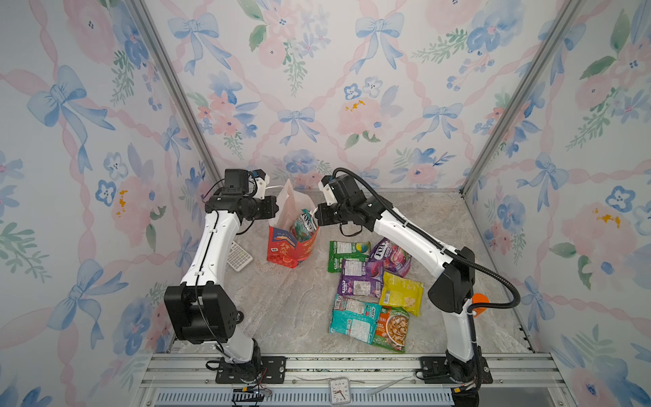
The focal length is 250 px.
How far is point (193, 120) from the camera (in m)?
0.959
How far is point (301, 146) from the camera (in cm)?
108.8
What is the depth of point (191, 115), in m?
0.945
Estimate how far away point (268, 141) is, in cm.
106.8
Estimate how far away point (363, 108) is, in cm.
96.1
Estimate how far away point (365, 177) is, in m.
1.218
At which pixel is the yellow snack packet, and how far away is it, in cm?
(395, 288), 88.5 cm
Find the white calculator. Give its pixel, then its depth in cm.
(239, 258), 98.0 cm
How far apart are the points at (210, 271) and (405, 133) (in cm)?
89.9
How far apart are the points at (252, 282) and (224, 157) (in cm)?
56.5
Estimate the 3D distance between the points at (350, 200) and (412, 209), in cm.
61.9
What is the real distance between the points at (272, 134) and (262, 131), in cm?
4.2
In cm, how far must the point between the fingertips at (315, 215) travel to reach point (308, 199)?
6.1
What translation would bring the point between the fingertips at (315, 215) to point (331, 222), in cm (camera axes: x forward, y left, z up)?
-8.9, -5.2, -2.3
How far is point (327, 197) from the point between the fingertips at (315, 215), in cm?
10.8
